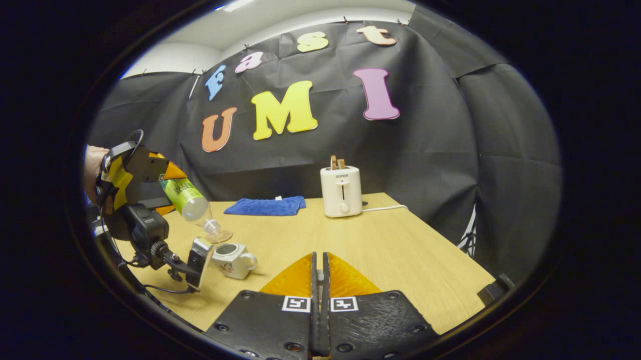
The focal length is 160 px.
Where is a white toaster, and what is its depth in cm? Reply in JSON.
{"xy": [341, 179], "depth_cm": 46.9}
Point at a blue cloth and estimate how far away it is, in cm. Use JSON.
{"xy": [248, 206], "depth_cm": 64.7}
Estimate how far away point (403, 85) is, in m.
0.513
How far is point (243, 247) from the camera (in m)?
0.228
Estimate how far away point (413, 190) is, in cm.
62.9
